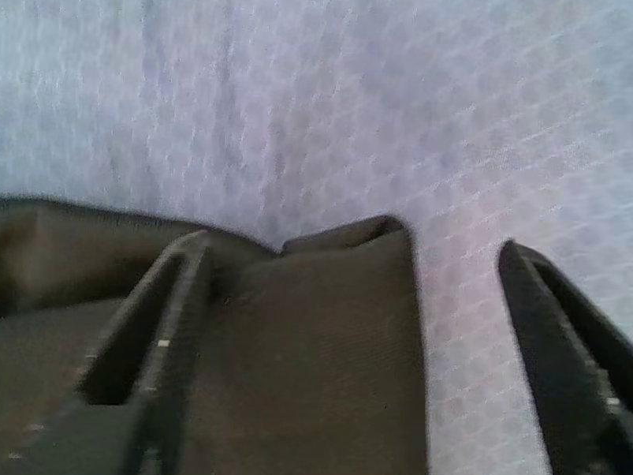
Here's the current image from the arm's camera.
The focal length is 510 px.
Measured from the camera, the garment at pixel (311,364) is 147 mm away.
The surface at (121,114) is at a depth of 170 mm.
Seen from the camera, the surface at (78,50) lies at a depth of 168 mm.
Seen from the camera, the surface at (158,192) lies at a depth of 171 mm.
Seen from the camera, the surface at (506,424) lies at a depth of 168 mm.
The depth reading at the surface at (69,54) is 169 mm.
